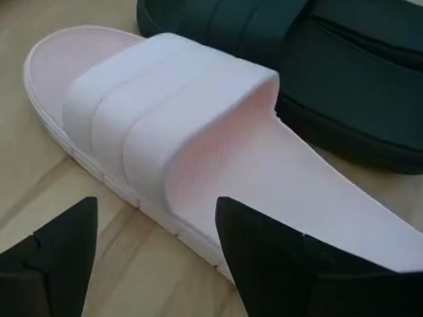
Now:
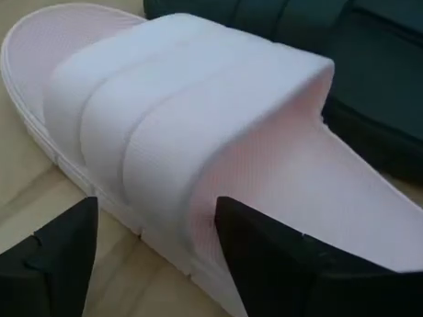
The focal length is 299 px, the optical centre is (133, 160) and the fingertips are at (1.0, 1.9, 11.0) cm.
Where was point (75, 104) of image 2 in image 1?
[87, 113]
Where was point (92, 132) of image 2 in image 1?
[99, 134]
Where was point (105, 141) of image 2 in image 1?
[109, 139]
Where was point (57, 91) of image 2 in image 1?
[73, 103]
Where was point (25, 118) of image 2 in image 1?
[46, 123]
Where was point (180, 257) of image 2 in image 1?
[168, 221]
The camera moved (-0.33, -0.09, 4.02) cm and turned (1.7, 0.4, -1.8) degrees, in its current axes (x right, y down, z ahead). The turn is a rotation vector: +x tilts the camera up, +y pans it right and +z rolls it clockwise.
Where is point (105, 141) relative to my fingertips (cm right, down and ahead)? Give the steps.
Same point in image 1: (109, 139)
Lens distortion: small
With the camera's turn undone = (109, 139) rotated by (-1.7, -0.4, 1.8) degrees = (107, 147)
Shift in y = 147 - 141 = 6 px, too small to triangulate
Estimated depth ~ 10.0 cm
Right of the camera = (x - centre x) * depth / focal length = (105 - 133) * 10.0 / 299 = -0.9 cm
Down from the camera = (y - centre y) * depth / focal length = (141 - 160) * 10.0 / 299 = -0.6 cm
Offset = (right, down, depth) - fingertips = (-0.9, -0.6, 10.0) - (1.0, 1.9, 11.0) = (-1.9, -2.5, -1.0) cm
Is that point where the fingertips would close? no
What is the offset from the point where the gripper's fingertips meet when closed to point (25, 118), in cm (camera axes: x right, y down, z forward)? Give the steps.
Same point in image 1: (46, 123)
Lens distortion: small
With the camera's turn undone = (46, 123) rotated by (-1.7, -0.4, 1.8) degrees = (45, 129)
Shift in x = 45 - 25 = 20 px
Pixels from centre = 45 - 133 = -88 px
Depth = (focal length * move right - pixels from centre * move ahead) / shift = (299 * (-0.33) - (-88) * 4.02) / 20 = (-98.67 - (-353.76)) / 20 = 255.09 / 20 = 12.8 cm
Right of the camera = (x - centre x) * depth / focal length = (25 - 133) * 12.8 / 299 = -4.6 cm
Down from the camera = (y - centre y) * depth / focal length = (118 - 160) * 12.8 / 299 = -1.8 cm
Offset = (right, down, depth) - fingertips = (-4.6, -1.8, 12.8) - (1.0, 1.9, 11.0) = (-5.6, -3.7, 1.8) cm
Is that point where the fingertips would close? no
